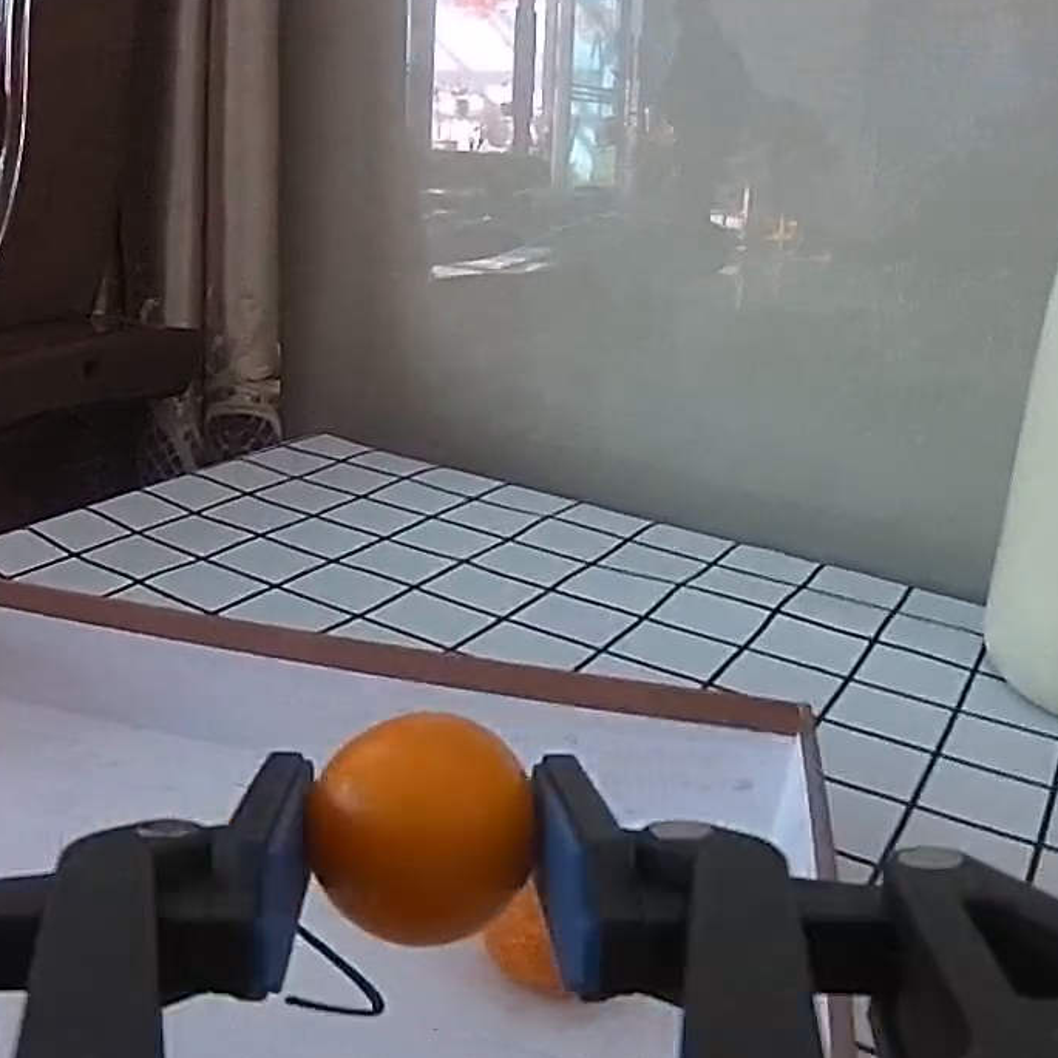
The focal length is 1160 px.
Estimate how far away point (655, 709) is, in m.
0.339
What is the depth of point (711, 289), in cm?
61.1
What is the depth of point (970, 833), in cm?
34.3
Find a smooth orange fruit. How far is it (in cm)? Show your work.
Position in the image: (420, 822)
Edge pixels: (420, 712), (420, 944)
Apparent size = 944 - 712 = 232 px
Actual size ≈ 2.8 cm
Depth = focal length × actual size / apparent size = 1160 × 2.8 / 232 = 14.0 cm
